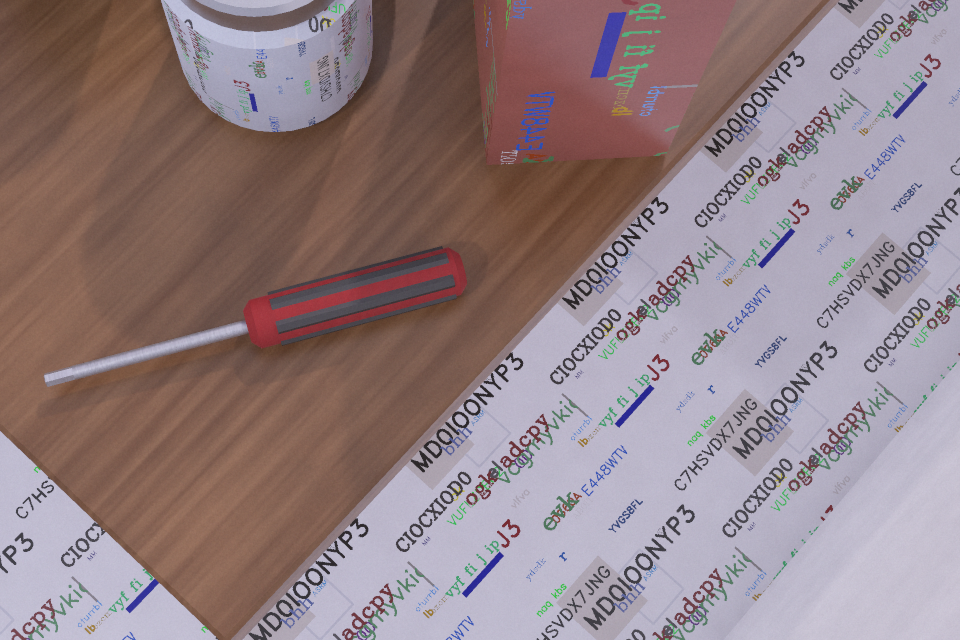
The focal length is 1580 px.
Which is farther away in this picture, the spot at pixel (x=579, y=588) or the screwdriver at pixel (x=314, y=308)? The spot at pixel (x=579, y=588) is farther.
So how far away from us is the spot at pixel (x=863, y=448) in this picture? I'd say 5 feet.
The spot at pixel (x=736, y=278) farther than the spot at pixel (x=461, y=289) by? Roughly 3 feet.
which is nearer, the spot at pixel (x=823, y=313) or the spot at pixel (x=244, y=66) the spot at pixel (x=244, y=66)
